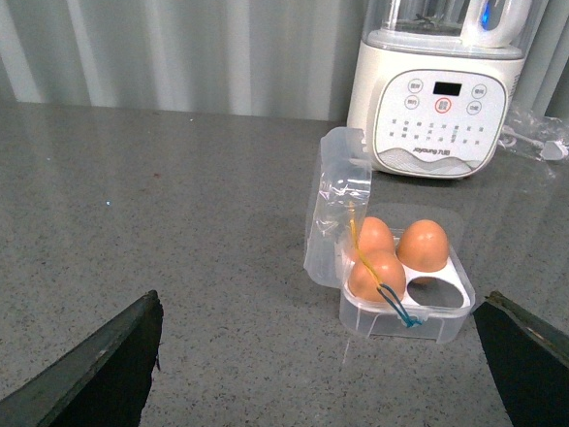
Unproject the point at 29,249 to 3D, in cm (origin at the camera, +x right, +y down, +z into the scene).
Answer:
(-24.5, 3.5, 36.7)

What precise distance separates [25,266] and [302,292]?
25.1 centimetres

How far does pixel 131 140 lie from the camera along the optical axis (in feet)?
2.058

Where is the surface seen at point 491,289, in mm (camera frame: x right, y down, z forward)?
(194, 71, 357)

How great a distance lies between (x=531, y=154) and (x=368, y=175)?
56.4 centimetres

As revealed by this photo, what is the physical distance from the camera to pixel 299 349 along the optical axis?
281mm

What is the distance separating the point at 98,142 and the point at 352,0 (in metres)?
0.488

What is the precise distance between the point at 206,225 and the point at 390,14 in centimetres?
37.7

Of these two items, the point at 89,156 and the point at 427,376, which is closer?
the point at 427,376

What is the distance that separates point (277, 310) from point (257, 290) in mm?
29

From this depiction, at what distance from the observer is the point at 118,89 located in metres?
0.761

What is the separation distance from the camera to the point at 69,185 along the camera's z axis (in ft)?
1.575

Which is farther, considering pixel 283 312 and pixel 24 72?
pixel 24 72

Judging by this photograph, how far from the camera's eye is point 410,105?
1.570 ft

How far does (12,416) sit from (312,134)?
667mm

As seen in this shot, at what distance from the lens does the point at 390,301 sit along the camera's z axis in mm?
269

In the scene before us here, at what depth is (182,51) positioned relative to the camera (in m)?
0.723

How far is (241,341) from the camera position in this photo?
0.933 ft

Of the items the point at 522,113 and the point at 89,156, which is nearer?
the point at 89,156

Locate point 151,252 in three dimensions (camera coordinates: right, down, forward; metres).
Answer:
(-0.128, 0.038, 0.371)

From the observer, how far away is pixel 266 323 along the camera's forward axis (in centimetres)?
30.0

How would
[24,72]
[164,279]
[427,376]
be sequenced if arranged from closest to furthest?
[427,376] → [164,279] → [24,72]

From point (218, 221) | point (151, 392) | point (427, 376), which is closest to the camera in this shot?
point (151, 392)
